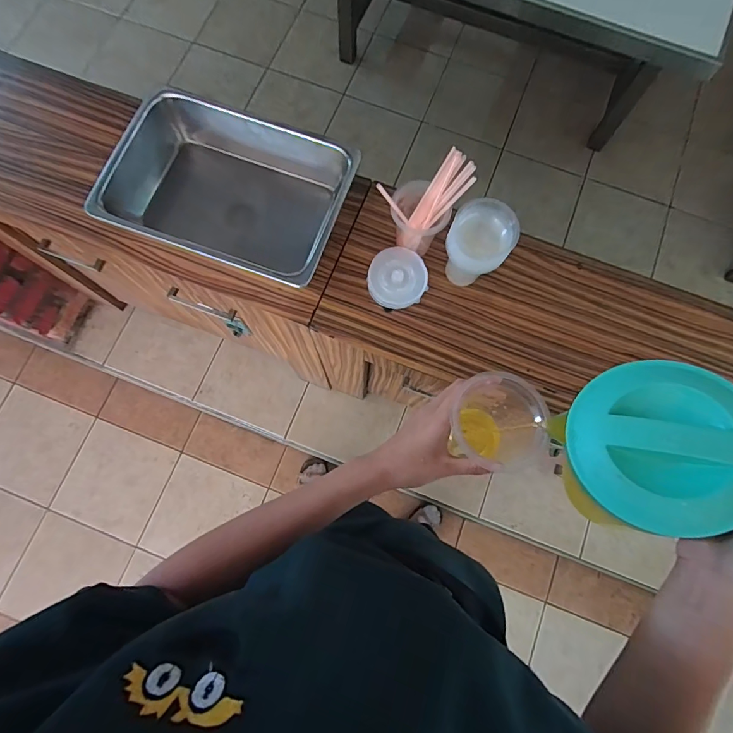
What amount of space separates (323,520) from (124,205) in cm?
62.2

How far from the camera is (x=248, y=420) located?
1.228 meters

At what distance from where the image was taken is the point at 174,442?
1.290 meters

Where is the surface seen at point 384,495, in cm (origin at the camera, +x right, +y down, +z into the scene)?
(5.5, 39.5, 129.5)

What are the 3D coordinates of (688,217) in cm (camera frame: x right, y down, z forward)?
(103.9, -48.0, 136.7)

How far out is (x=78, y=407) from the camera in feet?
4.266

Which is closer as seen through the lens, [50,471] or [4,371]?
[50,471]

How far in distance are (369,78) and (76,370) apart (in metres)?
1.381

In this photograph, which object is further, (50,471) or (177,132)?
(50,471)

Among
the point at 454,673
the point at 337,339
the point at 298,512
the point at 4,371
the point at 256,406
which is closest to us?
the point at 454,673

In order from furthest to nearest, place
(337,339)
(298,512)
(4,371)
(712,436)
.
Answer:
(4,371) > (337,339) > (298,512) > (712,436)

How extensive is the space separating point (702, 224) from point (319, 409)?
1.353m

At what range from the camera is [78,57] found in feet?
4.743

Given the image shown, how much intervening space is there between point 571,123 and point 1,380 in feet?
6.556

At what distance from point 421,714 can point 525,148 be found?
5.307 ft

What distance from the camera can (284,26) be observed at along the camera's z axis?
153.4cm

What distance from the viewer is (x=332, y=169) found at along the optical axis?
2.328 feet

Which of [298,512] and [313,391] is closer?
[298,512]

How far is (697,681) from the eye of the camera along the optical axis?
27.9cm

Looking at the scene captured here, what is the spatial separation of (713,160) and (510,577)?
1508 mm

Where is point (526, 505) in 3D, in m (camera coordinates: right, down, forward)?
(0.445, 0.386, 1.178)

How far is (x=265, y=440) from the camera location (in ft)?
4.309

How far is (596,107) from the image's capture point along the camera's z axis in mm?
1443
